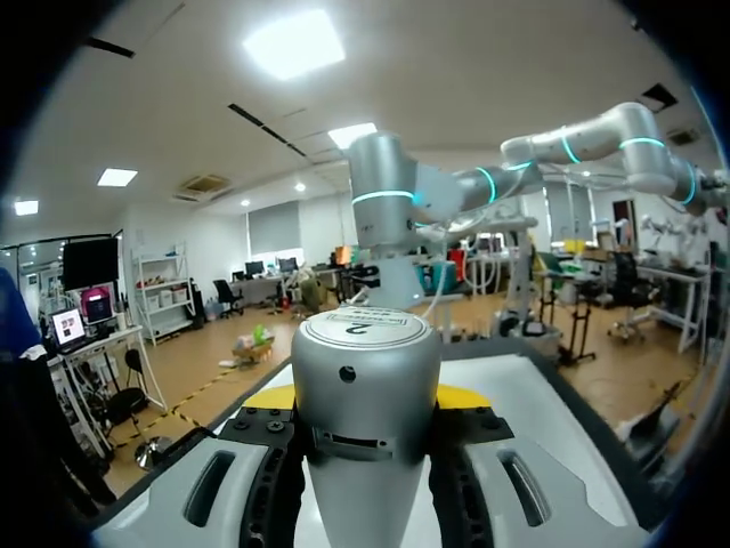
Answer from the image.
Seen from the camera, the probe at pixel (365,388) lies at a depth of 64 millimetres.
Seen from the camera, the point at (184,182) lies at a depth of 2808 millimetres.
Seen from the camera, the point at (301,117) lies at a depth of 2140 millimetres.
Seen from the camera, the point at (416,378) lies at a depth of 68 millimetres.
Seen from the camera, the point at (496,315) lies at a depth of 2121 millimetres.
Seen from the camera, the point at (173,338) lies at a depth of 3160 millimetres.
